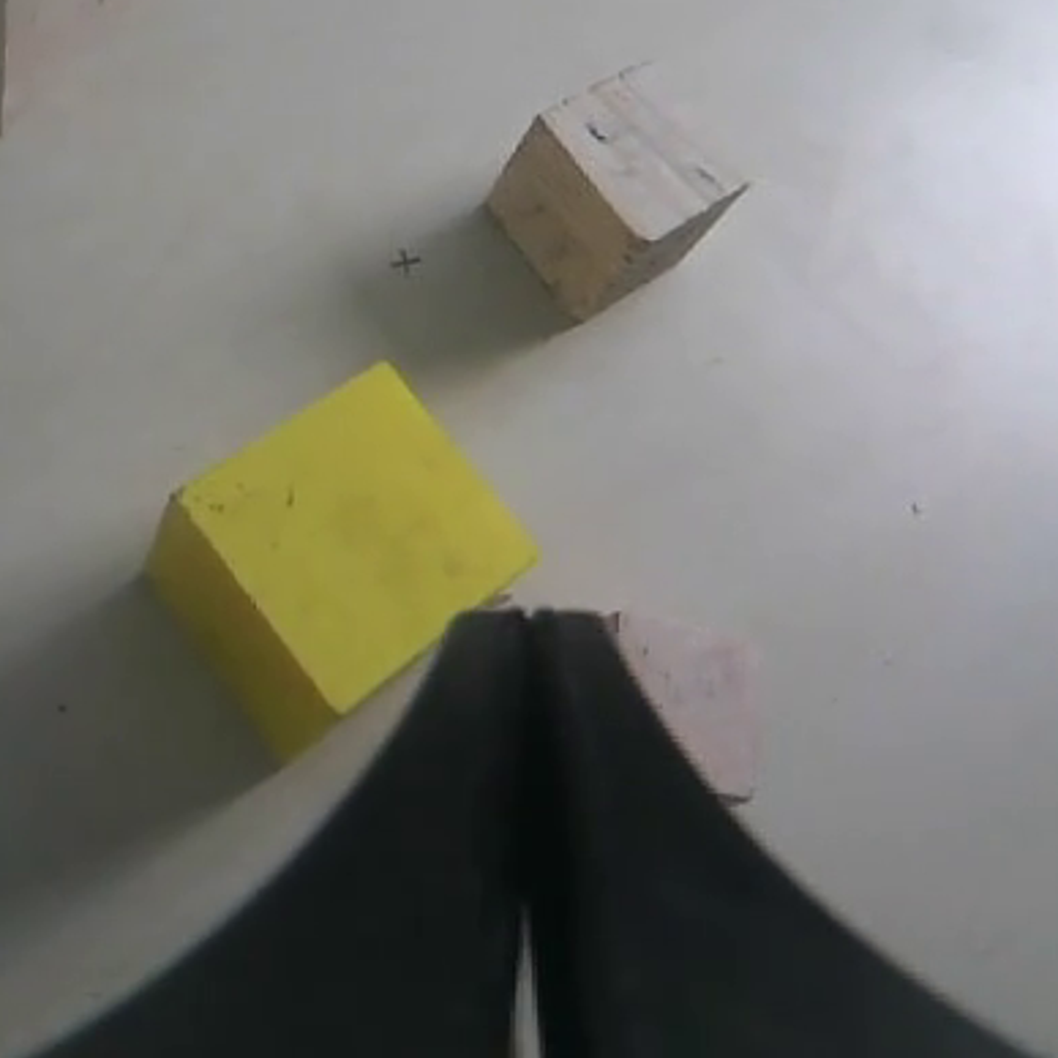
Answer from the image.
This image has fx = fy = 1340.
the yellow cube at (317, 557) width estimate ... 7.6 cm.
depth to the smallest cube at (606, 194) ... 37.9 cm.
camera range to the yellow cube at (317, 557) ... 29.0 cm.
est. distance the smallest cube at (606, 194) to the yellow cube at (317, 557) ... 14.2 cm.
